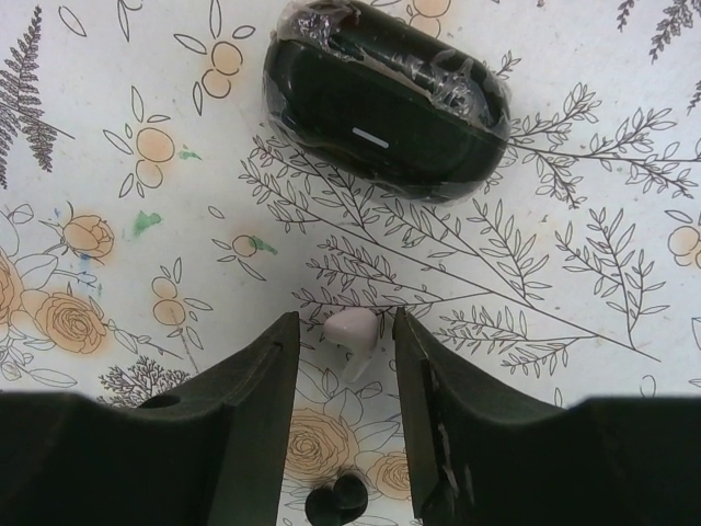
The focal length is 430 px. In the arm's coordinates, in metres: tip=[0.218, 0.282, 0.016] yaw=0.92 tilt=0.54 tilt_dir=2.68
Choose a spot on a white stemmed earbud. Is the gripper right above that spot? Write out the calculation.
White stemmed earbud: at (352, 329)
Spot straight below the gripper: (346, 323)
Error right in the image ≈ 0.002 m
Error up in the image ≈ -0.001 m
Image right, in the arm's axes = (cos(yaw), sin(yaw)) = (cos(0.92), sin(0.92)) = (0.606, 0.796)
Image up, in the arm's axes = (-sin(yaw), cos(yaw)) = (-0.796, 0.606)
Move = error right · image right + error up · image up = 0.002 · (0.606, 0.796) + (-0.001) · (-0.796, 0.606) = (0.002, 0.001) m
Goal = tip + move = (0.218, 0.282) + (0.002, 0.001) = (0.220, 0.283) m
Distance to move = √(0.002² + 0.001²) = 0.002 m
Lined up (within 0.02 m)? 0.002 < 0.02, so yes
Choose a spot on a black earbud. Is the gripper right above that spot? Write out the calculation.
Black earbud: at (340, 504)
Spot straight below the gripper: (346, 323)
Error right in the image ≈ -0.004 m
Error up in the image ≈ -0.084 m
Image right, in the arm's axes = (cos(yaw), sin(yaw)) = (cos(0.92), sin(0.92)) = (0.606, 0.796)
Image up, in the arm's axes = (-sin(yaw), cos(yaw)) = (-0.796, 0.606)
Move = error right · image right + error up · image up = -0.004 · (0.606, 0.796) + (-0.084) · (-0.796, 0.606) = (0.064, -0.054) m
Goal = tip + move = (0.218, 0.282) + (0.064, -0.054) = (0.282, 0.228) m
Distance to move = √(0.064² + (-0.054)²) = 0.084 m
Lined up (within 0.02 m)? 0.084 ≥ 0.02, so no
